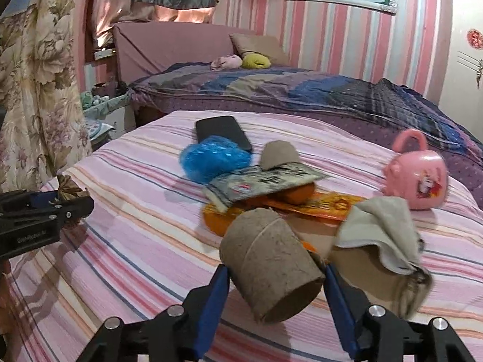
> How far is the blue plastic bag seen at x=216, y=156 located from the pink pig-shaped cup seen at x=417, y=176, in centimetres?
approx. 23.1 centimetres
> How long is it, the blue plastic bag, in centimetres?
approx. 7.0 centimetres
